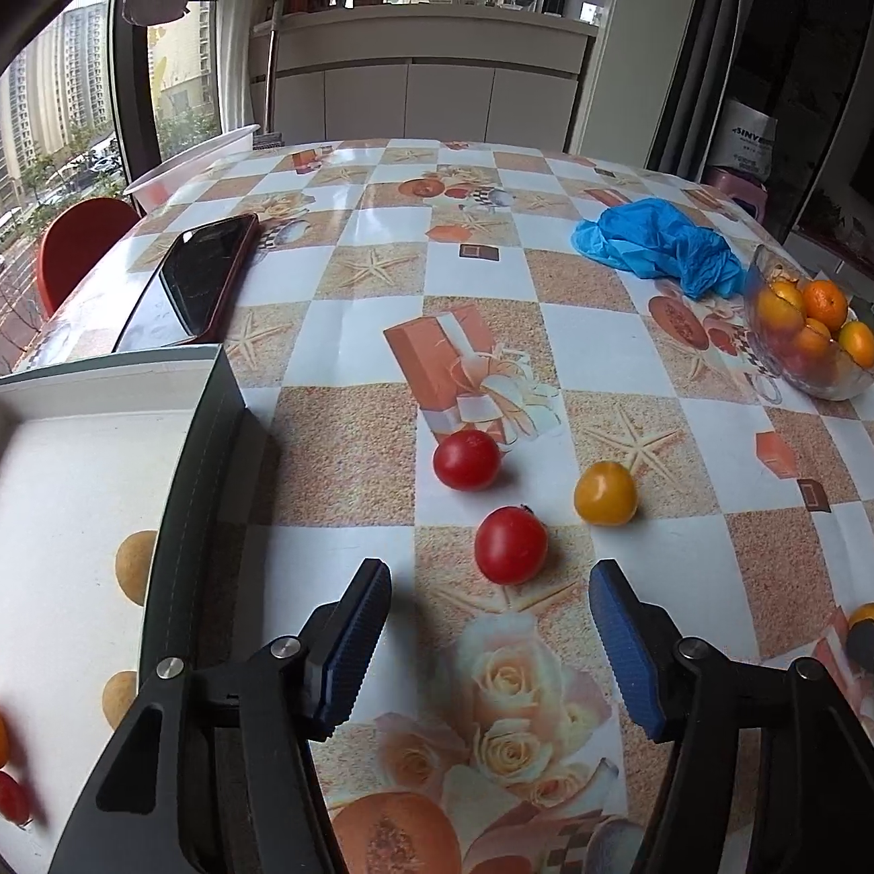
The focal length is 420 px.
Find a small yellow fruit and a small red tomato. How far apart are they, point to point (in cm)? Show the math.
Small yellow fruit: pixel (604, 496), depth ~ 13.8 cm
Small red tomato: pixel (511, 538), depth ~ 12.2 cm
Offset across the image ~ 3.5 cm
Depth offset = 13.8 - 12.2 = 1.6 cm
Distance = sqrt(offset across the image**2 + depth offset**2) = sqrt(3.5**2 + 1.6**2) = 3.8 cm
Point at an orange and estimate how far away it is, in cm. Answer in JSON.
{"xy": [825, 302], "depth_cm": 20.5}
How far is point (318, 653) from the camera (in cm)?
7.1
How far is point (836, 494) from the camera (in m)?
0.176
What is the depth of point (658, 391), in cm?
19.5
